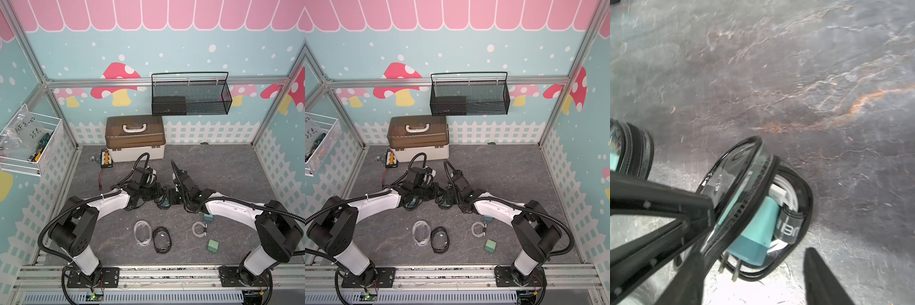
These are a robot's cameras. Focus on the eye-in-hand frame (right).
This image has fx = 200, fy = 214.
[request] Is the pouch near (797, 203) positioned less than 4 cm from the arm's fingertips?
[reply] No
